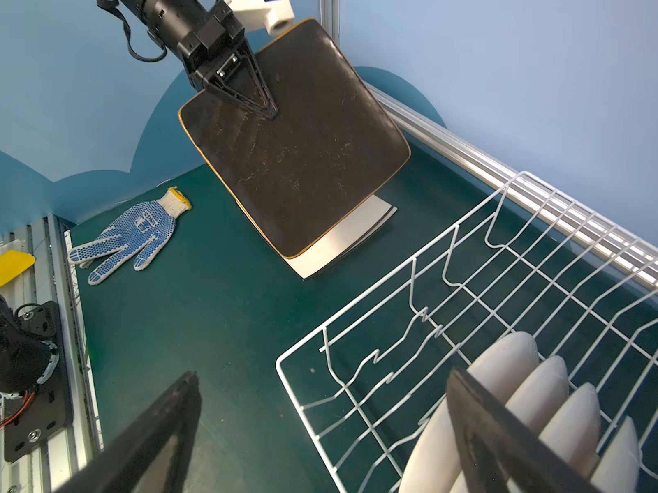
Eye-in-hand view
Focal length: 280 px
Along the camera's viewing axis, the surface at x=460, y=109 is 0.530 m out.
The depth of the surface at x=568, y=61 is 0.374 m.
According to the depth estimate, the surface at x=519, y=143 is 0.479 m from the camera.
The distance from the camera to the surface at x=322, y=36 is 0.310 m.
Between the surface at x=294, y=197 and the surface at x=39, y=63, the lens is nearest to the surface at x=294, y=197.
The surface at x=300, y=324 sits 0.431 m from the camera.
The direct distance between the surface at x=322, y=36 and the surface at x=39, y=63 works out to 0.477 m.
